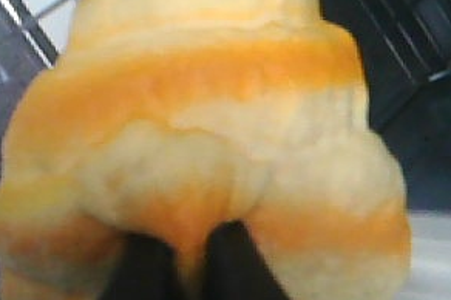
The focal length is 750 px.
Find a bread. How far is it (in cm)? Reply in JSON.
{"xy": [206, 112], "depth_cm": 11.4}
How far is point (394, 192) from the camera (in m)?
0.125
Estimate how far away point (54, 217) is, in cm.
11.3
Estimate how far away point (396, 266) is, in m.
0.122
